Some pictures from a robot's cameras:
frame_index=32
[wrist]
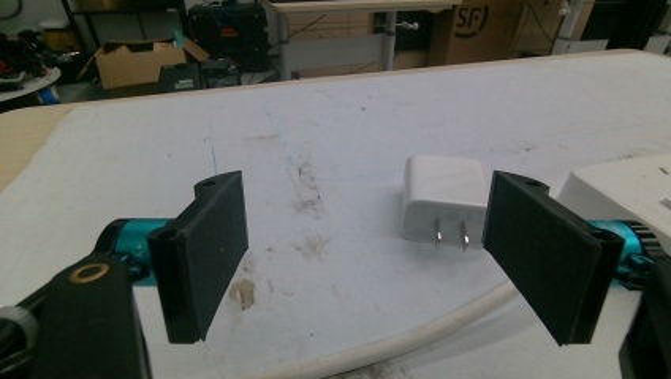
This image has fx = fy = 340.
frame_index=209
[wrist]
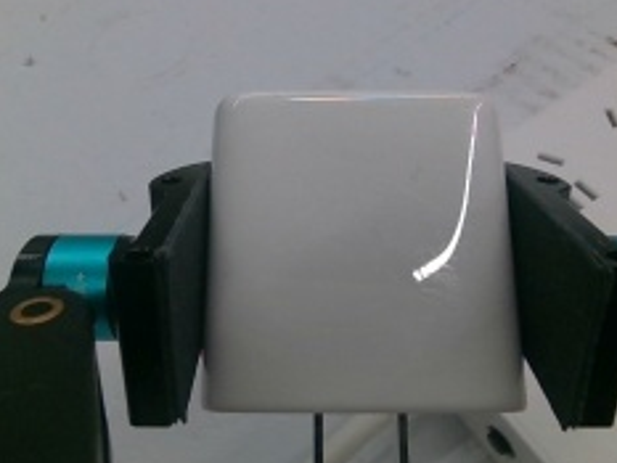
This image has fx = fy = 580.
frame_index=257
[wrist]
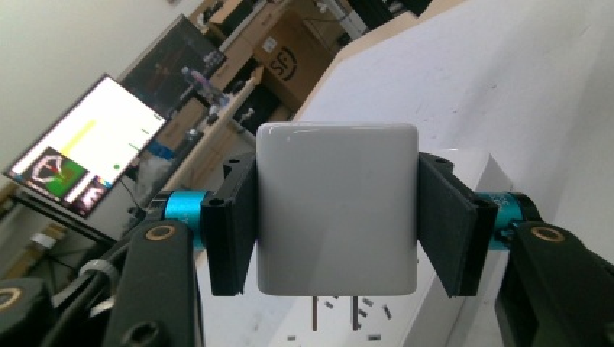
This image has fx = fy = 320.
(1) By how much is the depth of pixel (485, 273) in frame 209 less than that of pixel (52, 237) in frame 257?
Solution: 2.427 m
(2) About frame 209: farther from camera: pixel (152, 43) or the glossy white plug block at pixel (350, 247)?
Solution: Pixel (152, 43)
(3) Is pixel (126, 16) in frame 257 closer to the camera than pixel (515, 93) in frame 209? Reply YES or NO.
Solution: NO
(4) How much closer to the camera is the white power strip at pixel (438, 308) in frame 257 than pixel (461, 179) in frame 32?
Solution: 0.037 m
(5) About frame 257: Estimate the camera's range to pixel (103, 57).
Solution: 2.284 m
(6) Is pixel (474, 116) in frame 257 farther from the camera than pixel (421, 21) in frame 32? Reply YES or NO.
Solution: NO
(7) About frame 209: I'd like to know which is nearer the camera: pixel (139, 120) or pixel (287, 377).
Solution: Pixel (287, 377)
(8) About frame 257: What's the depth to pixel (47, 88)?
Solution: 2.131 m
